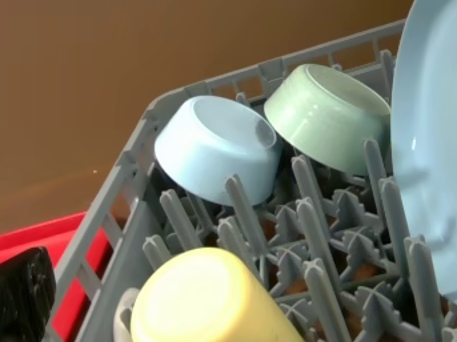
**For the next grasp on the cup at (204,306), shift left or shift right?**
left

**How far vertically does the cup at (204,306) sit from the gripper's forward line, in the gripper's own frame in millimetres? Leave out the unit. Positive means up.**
-83

